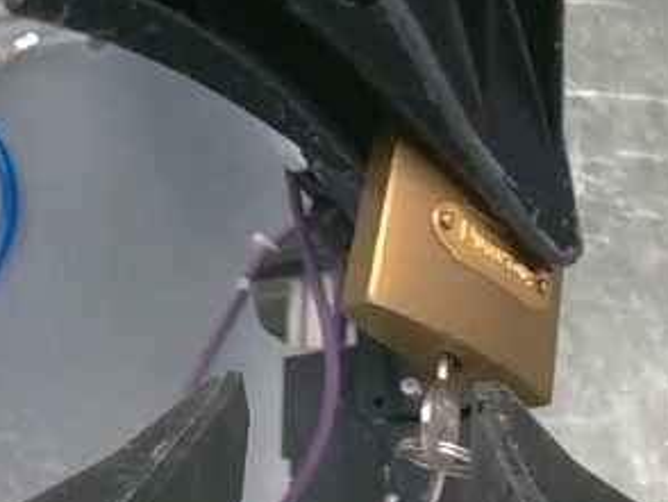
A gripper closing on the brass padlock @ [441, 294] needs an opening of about 3 cm.
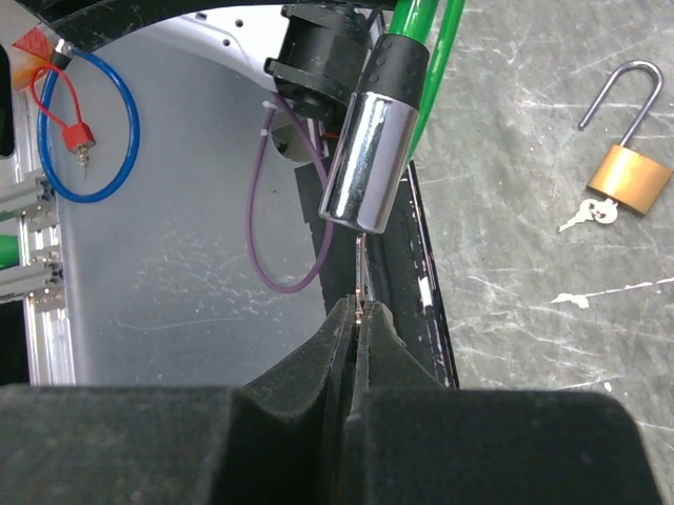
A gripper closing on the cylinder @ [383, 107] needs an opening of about 2 cm.
